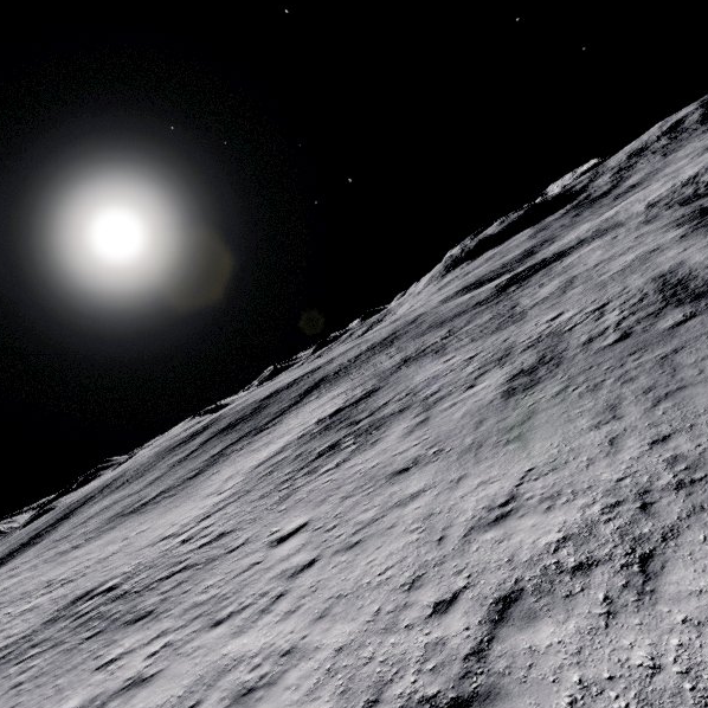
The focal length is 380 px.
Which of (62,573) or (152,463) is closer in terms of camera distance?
(62,573)

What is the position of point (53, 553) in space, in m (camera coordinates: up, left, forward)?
(-19.11, 28.68, 37.46)

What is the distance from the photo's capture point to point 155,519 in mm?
30387

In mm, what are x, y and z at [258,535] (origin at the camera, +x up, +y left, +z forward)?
(-7208, 3756, 15277)

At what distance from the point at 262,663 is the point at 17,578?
4013 centimetres

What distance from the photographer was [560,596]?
583 cm

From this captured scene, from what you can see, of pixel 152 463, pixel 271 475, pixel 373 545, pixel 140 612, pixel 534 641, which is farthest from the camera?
pixel 152 463

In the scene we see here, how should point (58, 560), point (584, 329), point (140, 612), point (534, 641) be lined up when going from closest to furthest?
point (534, 641) → point (140, 612) → point (584, 329) → point (58, 560)

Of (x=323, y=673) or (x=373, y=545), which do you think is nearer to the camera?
(x=323, y=673)

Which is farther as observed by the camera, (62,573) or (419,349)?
(419,349)

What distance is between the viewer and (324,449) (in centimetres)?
2345

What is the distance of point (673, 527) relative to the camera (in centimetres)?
598

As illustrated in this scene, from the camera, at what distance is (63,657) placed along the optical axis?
1309 cm

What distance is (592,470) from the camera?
841 cm

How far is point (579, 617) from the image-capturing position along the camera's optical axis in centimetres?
536

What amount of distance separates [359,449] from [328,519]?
659 cm

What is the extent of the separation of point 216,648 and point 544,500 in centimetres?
831

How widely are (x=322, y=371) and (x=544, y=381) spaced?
4853 centimetres

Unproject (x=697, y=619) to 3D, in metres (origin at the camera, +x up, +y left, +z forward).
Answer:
(-3.24, -4.20, 4.58)

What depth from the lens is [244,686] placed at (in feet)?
24.1

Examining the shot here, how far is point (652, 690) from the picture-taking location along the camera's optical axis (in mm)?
4116

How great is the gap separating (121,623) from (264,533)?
5346 mm

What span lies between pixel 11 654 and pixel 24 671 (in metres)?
4.20
